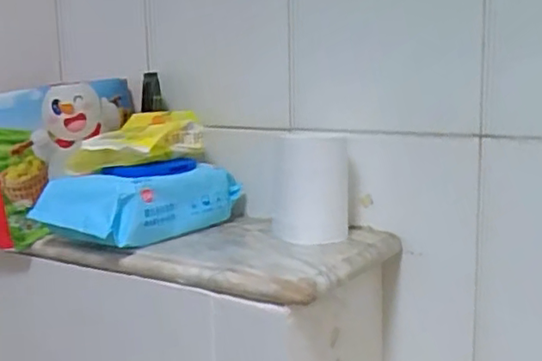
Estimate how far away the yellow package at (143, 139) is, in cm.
62.5
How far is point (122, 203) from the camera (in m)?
0.580
